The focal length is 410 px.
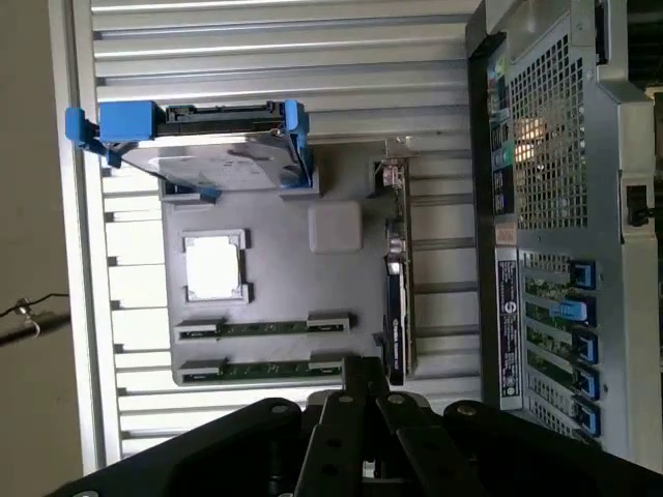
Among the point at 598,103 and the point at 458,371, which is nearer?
the point at 598,103

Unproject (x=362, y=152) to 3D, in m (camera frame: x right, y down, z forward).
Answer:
(0.027, -0.088, 0.357)

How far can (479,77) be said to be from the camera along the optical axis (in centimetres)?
34.2

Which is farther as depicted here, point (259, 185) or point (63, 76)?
point (63, 76)

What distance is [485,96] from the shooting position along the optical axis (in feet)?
1.12

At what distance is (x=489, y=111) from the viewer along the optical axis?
0.34m

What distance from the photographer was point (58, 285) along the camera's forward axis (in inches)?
48.32

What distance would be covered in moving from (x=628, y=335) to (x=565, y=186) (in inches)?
3.63

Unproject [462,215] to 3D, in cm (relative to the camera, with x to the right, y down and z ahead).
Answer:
(11.8, -3.3, 36.4)

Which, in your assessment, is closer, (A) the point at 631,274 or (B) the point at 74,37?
(A) the point at 631,274

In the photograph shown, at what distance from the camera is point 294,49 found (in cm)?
36.2

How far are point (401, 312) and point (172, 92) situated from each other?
0.28 meters

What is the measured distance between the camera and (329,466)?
0.08 m

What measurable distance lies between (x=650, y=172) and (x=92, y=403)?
44.6cm

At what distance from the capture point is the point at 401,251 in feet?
0.94

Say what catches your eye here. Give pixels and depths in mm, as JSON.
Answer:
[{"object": "ram", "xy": [264, 329], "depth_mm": 357}]

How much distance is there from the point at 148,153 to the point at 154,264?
166 mm

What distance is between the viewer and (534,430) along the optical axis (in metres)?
0.09
